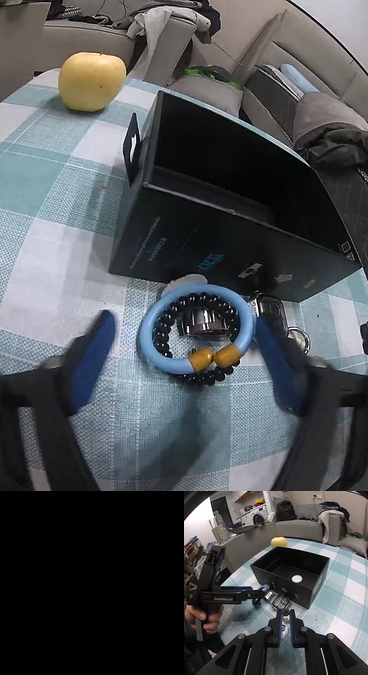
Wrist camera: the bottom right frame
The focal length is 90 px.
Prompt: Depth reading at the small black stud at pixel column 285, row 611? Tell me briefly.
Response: It's about 115 mm away.

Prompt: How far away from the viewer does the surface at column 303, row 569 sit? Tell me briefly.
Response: Roughly 264 mm from the viewpoint.

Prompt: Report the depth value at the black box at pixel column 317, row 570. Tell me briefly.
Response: 226 mm, roughly.

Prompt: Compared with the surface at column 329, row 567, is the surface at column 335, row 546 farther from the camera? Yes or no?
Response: Yes

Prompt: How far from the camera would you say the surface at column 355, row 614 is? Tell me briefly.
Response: 130 mm.

